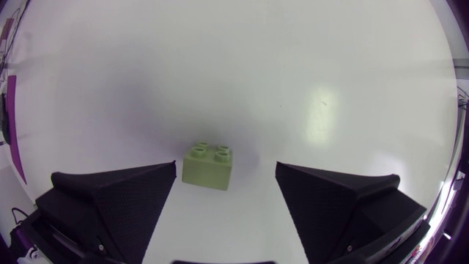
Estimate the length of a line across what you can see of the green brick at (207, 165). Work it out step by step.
Real span ≈ 3.1 cm
Edge pixels: (183, 161), (231, 169)
Span in pixels = √((231 - 183)² + (169 - 161)²) = 49 px
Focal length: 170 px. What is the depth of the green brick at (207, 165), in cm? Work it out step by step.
Depth = focal length × real span / span in pixels = 170 × 3.1 / 49 = 10.8 cm
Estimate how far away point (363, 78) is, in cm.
12.0
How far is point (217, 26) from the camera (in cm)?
12.0
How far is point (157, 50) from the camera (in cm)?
12.5
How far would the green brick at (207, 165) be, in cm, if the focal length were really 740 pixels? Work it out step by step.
Depth = focal length × real span / span in pixels = 740 × 3.1 / 49 = 46.8 cm
